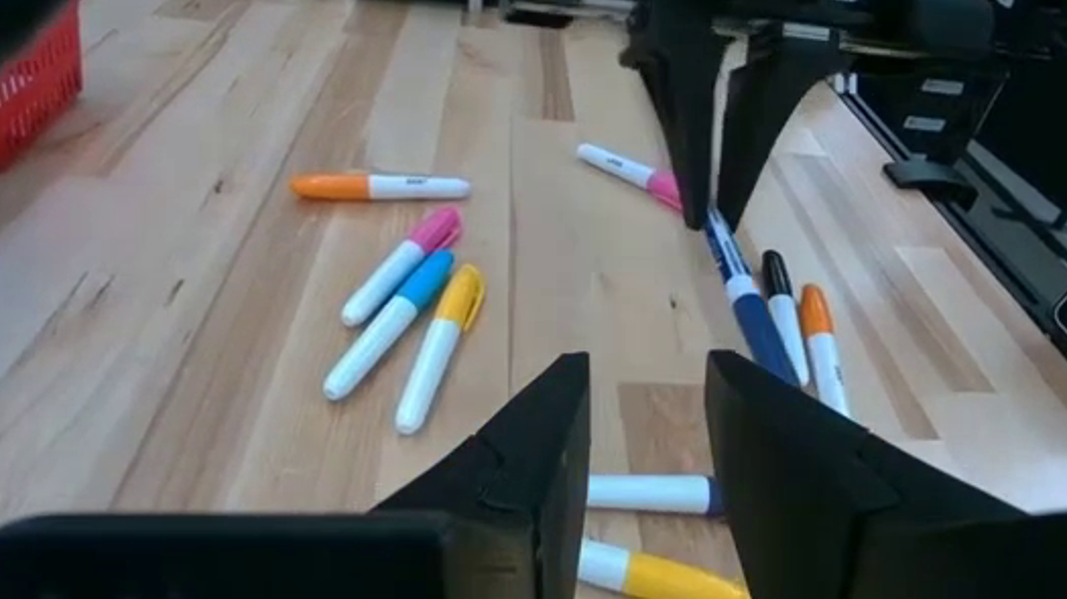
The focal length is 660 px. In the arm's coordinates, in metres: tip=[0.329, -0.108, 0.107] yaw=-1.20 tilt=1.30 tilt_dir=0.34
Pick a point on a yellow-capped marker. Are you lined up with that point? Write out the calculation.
Yellow-capped marker: at (464, 291)
Where the gripper would land if it went straight down: below the picture
Error right in the picture ~ -0.055 m
Error up in the picture ~ 0.146 m
Picture right, in the arm's axes = (cos(yaw), sin(yaw)) = (cos(-1.20), sin(-1.20)) = (0.362, -0.932)
Picture up, in the arm's axes = (-sin(yaw), cos(yaw)) = (0.932, 0.362)
Move = error right * picture right + error up * picture up = -0.055 * (0.362, -0.932) + 0.146 * (0.932, 0.362) = (0.116, 0.104) m
Goal = tip + move = (0.329, -0.108) + (0.116, 0.104) = (0.445, -0.004) m
Length of the move = sqrt(0.116**2 + 0.104**2) = 0.156 m
Lined up (within 0.02 m)? 0.156 >= 0.02, so no
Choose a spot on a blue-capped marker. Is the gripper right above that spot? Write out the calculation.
Blue-capped marker: at (423, 283)
Where the gripper would land if it went straight down: below the picture
Error right in the picture ~ -0.073 m
Error up in the picture ~ 0.147 m
Picture right, in the arm's axes = (cos(yaw), sin(yaw)) = (cos(-1.20), sin(-1.20)) = (0.362, -0.932)
Picture up, in the arm's axes = (-sin(yaw), cos(yaw)) = (0.932, 0.362)
Move = error right * picture right + error up * picture up = -0.073 * (0.362, -0.932) + 0.147 * (0.932, 0.362) = (0.111, 0.121) m
Goal = tip + move = (0.329, -0.108) + (0.111, 0.121) = (0.440, 0.013) m
Length of the move = sqrt(0.111**2 + 0.121**2) = 0.164 m
Lined up (within 0.02 m)? 0.164 >= 0.02, so no
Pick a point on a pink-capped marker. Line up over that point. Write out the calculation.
Pink-capped marker: at (437, 230)
Where the gripper would land if it went straight down: below the picture
Error right in the picture ~ -0.074 m
Error up in the picture ~ 0.188 m
Picture right, in the arm's axes = (cos(yaw), sin(yaw)) = (cos(-1.20), sin(-1.20)) = (0.362, -0.932)
Picture up, in the arm's axes = (-sin(yaw), cos(yaw)) = (0.932, 0.362)
Move = error right * picture right + error up * picture up = -0.074 * (0.362, -0.932) + 0.188 * (0.932, 0.362) = (0.148, 0.137) m
Goal = tip + move = (0.329, -0.108) + (0.148, 0.137) = (0.477, 0.029) m
Length of the move = sqrt(0.148**2 + 0.137**2) = 0.202 m
Lined up before moving (within 0.02 m)? 0.202 >= 0.02, so no
